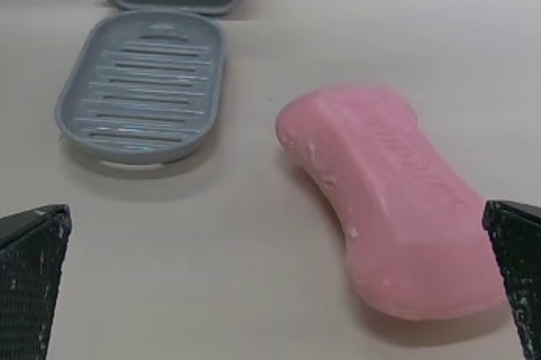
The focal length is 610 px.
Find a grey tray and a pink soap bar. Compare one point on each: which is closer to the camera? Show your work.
Grey tray: at (137, 102), depth ≈ 22.9 cm
Pink soap bar: at (423, 264), depth ≈ 15.0 cm
Depths: 15.0 < 22.9
Closer: pink soap bar
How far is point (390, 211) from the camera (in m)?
0.163
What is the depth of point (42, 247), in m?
0.088
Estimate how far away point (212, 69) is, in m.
0.245
